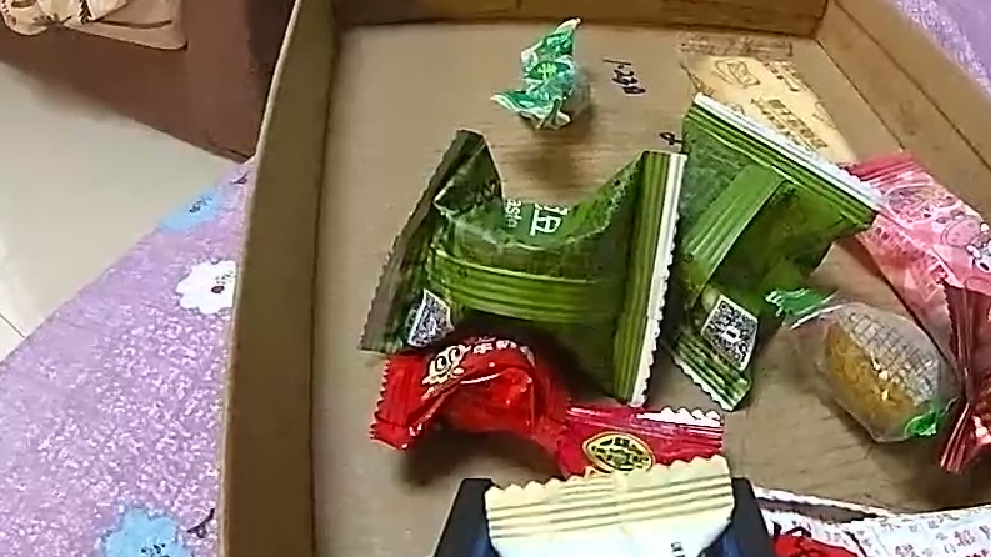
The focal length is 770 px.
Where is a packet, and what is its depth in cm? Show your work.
Position in the image: (580, 274)
Opposite edges: (403, 226), (666, 281)
Apparent size = sqrt((666 - 403)**2 + (281 - 226)**2) = 269 px
Actual size ~ 5.5 cm
Distance = focal length * actual size / apparent size = 770 * 5.5 / 269 = 15.7 cm
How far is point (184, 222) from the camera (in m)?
0.197
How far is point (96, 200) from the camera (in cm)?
135.2
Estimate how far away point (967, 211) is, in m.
0.194
